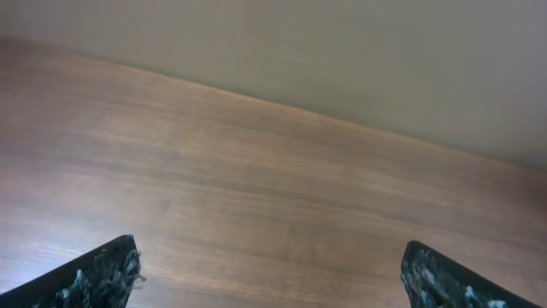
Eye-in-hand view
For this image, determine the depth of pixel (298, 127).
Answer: Its depth is about 54.3 cm.
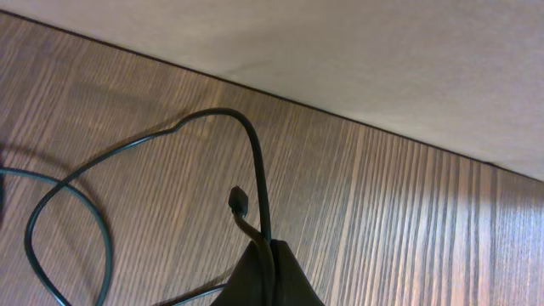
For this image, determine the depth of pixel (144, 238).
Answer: Its depth is about 18.9 cm.
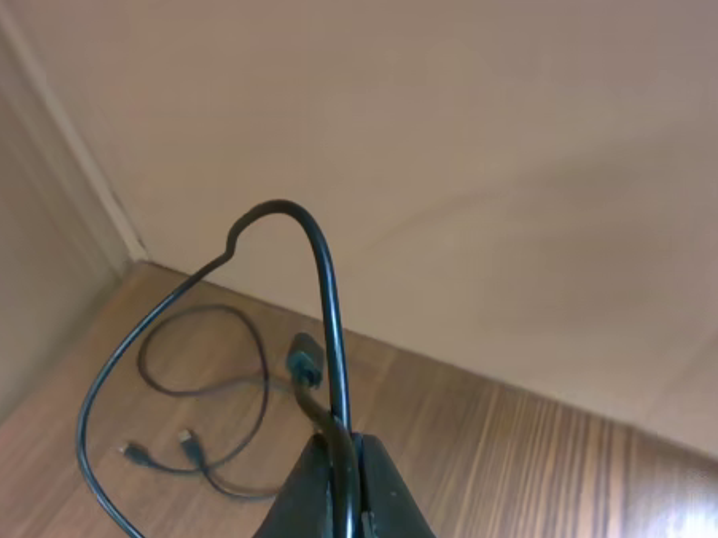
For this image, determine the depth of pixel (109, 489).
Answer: Its depth is about 53.0 cm.
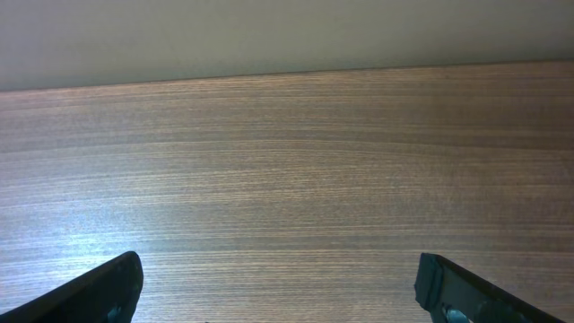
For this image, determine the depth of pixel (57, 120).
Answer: Its depth is about 38.9 cm.
